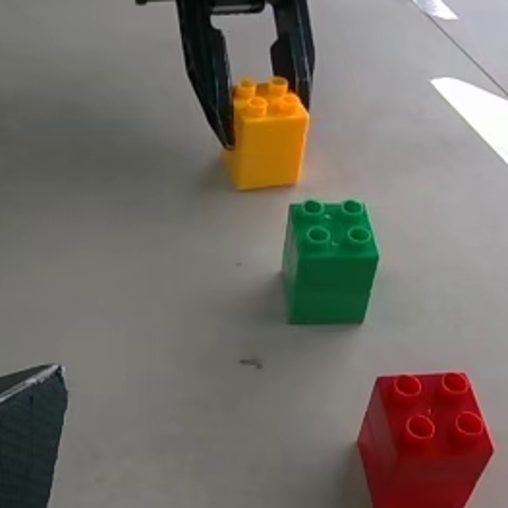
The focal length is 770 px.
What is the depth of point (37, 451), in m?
0.089
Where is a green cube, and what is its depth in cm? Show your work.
Pixel: (329, 267)
Edge pixels: (330, 203), (330, 321)
Size in pixels = 321 - 203 = 118 px
True size ≈ 4.6 cm
Distance from the camera = focal length × true size / size in pixels = 770 × 4.6 / 118 = 30.0 cm
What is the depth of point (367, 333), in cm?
30.0
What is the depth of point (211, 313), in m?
0.300
